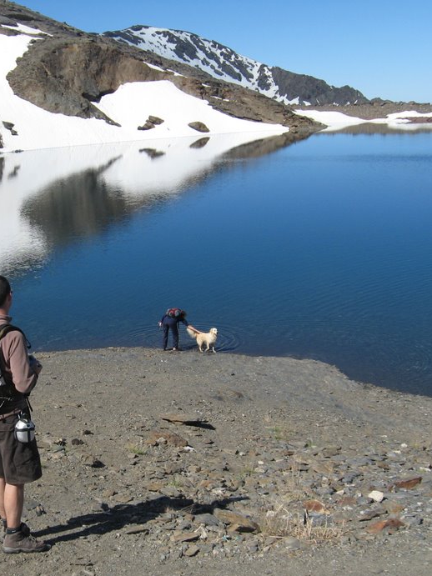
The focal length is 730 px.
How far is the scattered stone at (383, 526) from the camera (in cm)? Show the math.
Edges: (367, 531), (404, 523)
Real size ≈ 37.4 cm
Size in the image = √((404 − 367)² + (531 − 523)²) = 38 px
Distance from the camera = focal length × real size / size in the image = 730 × 37.4 / 38 = 718.5 cm
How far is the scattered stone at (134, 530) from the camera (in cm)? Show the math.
Edges: (124, 531), (148, 529)
Real size ≈ 23.2 cm
Size in the image = √((148 − 124)² + (531 − 529)²) = 24 px
Distance from the camera = focal length × real size / size in the image = 730 × 23.2 / 24 = 705.7 cm
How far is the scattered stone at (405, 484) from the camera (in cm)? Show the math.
Edges: (392, 486), (421, 481)
Real size ≈ 34.6 cm
Size in the image = √((421 − 392)² + (486 − 481)²) = 29 px
Distance from the camera = focal length × real size / size in the image = 730 × 34.6 / 29 = 871.0 cm
